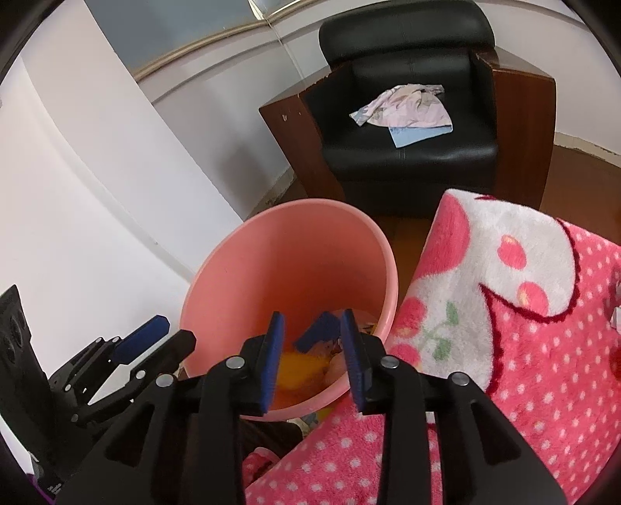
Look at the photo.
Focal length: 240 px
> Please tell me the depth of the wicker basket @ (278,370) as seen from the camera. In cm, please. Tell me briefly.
The camera can't see the wicker basket from here.
